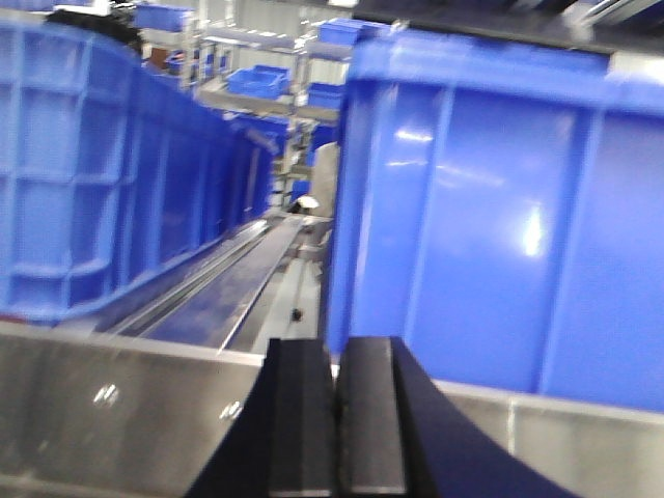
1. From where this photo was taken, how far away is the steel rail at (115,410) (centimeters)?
23.4
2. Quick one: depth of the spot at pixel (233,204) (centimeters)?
73.2
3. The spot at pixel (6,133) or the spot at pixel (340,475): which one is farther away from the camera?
spot at pixel (6,133)
